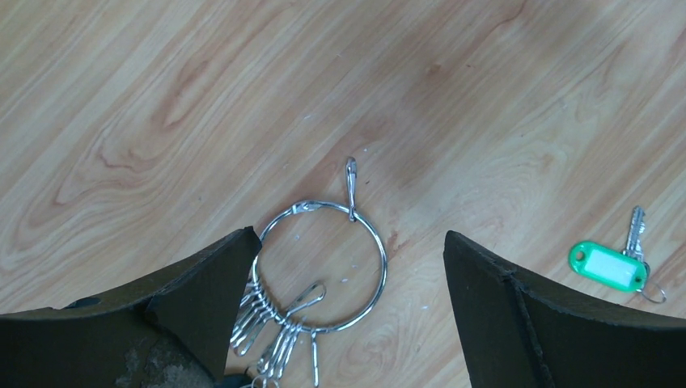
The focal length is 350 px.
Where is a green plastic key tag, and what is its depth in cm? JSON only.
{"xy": [599, 263], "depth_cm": 21.7}
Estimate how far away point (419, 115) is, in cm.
21.5
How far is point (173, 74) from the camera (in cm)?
21.2
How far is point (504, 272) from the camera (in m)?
0.100
